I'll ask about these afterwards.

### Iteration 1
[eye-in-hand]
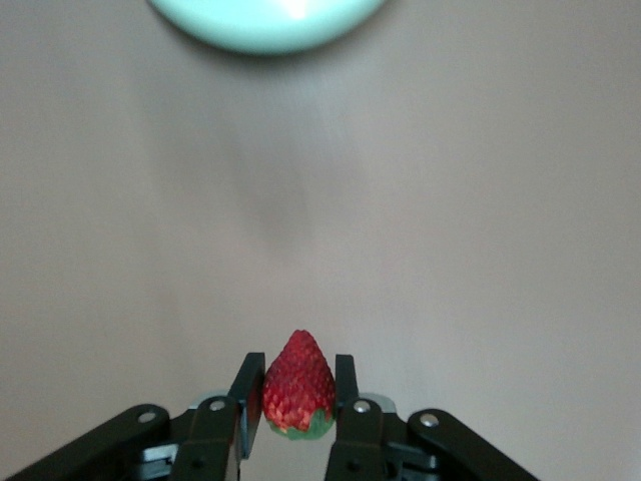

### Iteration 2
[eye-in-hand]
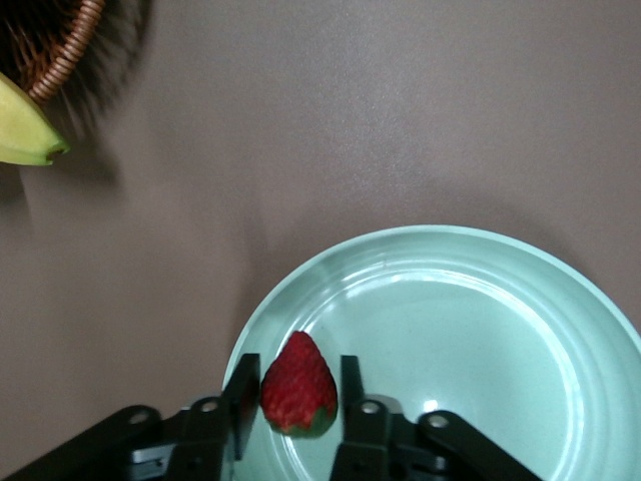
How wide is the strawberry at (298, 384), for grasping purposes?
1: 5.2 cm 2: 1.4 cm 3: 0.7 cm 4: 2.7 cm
4
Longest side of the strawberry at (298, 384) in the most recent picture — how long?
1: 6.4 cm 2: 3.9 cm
2
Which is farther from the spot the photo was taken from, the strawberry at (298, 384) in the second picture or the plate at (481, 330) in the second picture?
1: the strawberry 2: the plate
2
